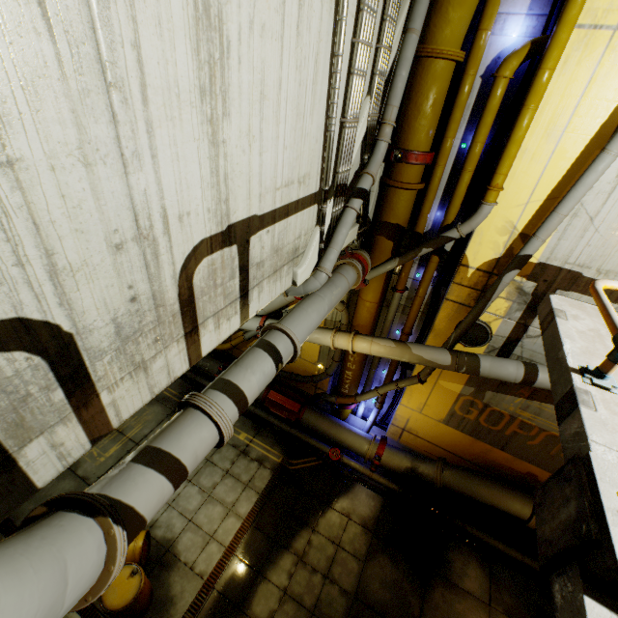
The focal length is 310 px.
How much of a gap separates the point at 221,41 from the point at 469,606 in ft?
37.9

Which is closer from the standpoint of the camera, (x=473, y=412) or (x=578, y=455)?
(x=578, y=455)

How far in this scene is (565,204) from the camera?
5250 mm

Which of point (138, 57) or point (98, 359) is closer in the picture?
point (138, 57)

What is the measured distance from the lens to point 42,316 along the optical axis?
182 centimetres

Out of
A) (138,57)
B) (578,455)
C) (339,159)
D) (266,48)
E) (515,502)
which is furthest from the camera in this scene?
(515,502)

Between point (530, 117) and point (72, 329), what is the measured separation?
682cm

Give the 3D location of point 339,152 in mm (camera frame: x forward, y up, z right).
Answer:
(4512, 2291, 444)

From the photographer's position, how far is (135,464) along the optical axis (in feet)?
7.97

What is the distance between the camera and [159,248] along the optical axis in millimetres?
2395

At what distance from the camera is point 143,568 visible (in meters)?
7.24

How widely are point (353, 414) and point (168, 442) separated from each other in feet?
33.0

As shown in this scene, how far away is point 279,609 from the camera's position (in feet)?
23.4

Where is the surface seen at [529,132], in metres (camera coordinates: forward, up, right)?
(5.43, 3.10, 3.88)

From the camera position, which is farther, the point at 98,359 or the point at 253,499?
the point at 253,499

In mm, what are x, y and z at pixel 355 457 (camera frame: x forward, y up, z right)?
(10320, -4951, 1564)

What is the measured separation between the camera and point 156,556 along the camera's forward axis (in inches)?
301

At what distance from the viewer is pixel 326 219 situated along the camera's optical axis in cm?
494

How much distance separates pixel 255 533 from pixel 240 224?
8591 millimetres

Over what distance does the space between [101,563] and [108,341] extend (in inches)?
53.7

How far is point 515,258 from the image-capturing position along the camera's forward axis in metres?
6.05

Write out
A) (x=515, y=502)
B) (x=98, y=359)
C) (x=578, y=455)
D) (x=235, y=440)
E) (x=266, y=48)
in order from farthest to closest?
(x=235, y=440) → (x=515, y=502) → (x=266, y=48) → (x=98, y=359) → (x=578, y=455)

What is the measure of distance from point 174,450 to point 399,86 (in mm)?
6070
